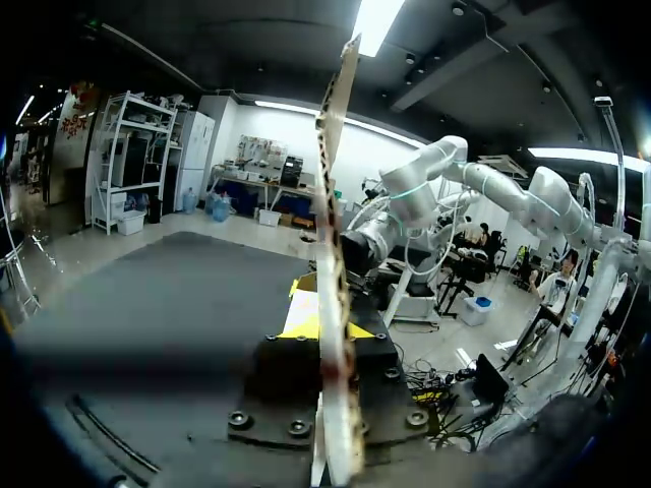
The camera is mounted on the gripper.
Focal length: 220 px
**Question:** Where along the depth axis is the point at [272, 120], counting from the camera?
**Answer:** 443.5 centimeters

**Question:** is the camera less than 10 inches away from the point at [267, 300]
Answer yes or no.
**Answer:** no

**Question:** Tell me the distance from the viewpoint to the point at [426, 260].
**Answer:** 183.5 centimeters

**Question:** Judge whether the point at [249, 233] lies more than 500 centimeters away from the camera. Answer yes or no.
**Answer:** no

